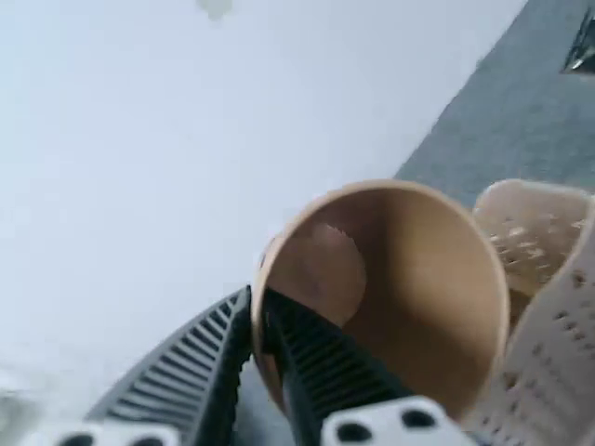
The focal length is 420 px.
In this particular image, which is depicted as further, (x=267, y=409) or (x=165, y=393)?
(x=267, y=409)

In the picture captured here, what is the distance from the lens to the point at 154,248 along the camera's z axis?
1.987 feet

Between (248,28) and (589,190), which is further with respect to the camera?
(248,28)

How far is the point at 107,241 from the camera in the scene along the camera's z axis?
1.915ft

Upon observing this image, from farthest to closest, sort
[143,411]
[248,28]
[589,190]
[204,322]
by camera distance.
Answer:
[248,28] > [589,190] > [204,322] > [143,411]

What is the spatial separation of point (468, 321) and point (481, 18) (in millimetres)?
631

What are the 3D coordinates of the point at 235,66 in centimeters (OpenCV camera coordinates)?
(-7.9, -20.6, 55.8)

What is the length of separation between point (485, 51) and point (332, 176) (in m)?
0.31

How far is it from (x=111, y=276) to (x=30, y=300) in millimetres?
108

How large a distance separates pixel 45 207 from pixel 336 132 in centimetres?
41.1

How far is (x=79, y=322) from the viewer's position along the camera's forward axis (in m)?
0.61

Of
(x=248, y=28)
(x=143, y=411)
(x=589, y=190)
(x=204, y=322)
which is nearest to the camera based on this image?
(x=143, y=411)

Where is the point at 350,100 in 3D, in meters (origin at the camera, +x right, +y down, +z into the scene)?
(0.081, -0.178, 0.617)

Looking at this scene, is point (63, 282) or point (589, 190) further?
point (63, 282)

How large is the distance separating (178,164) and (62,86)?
0.16 meters

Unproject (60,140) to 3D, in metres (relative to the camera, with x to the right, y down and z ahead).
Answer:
(-0.296, -0.103, 0.532)

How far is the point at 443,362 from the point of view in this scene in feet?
0.48

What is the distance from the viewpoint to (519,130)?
0.56 m

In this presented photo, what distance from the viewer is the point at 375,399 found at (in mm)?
83

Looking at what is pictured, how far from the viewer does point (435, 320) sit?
158 millimetres

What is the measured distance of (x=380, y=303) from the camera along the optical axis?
0.19 metres

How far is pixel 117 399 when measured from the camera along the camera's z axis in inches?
3.26

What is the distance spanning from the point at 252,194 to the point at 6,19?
35.9cm
